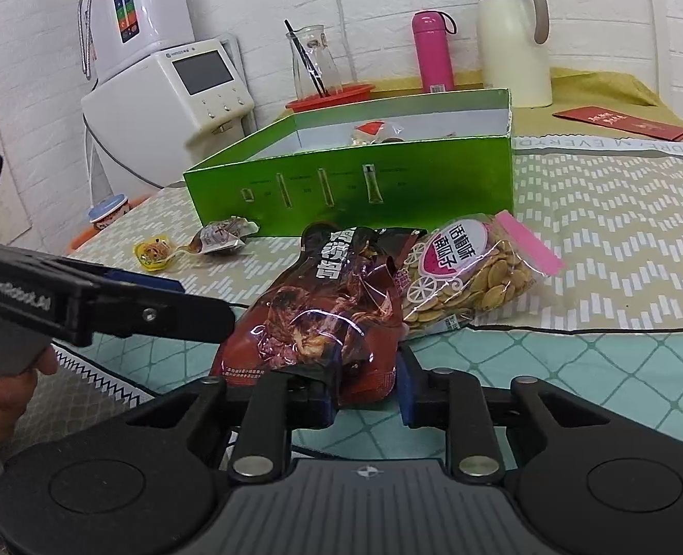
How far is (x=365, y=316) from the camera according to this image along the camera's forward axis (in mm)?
156

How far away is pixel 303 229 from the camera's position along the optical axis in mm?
303

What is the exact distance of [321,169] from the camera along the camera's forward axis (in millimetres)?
264

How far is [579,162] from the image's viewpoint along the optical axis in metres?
0.319

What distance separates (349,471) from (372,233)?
0.573 ft

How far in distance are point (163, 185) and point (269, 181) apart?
0.727 meters

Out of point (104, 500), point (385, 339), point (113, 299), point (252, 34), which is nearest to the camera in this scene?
point (104, 500)

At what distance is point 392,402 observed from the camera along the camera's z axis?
0.146 m

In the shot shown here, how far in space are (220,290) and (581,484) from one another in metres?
0.259

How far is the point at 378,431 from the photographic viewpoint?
146 mm

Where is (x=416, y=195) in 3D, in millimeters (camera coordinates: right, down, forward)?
(49, -54, 246)

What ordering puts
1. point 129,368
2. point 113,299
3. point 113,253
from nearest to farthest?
point 113,299, point 129,368, point 113,253

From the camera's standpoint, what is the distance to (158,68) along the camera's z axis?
2.225ft

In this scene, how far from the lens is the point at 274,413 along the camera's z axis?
0.074 m

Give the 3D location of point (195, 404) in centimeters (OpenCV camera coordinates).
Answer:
(-3.2, 2.8, 7.7)

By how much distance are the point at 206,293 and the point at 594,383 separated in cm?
25.0

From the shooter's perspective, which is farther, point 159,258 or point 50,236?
point 50,236

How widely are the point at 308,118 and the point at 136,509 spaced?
1.593 feet

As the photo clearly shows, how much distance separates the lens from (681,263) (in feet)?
0.538

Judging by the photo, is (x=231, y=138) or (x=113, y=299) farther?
(x=231, y=138)

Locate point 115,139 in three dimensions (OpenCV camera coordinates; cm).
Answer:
(-61.6, -35.9, 85.4)

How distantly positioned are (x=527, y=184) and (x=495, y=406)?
10.71 inches

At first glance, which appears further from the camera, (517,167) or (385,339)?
(517,167)
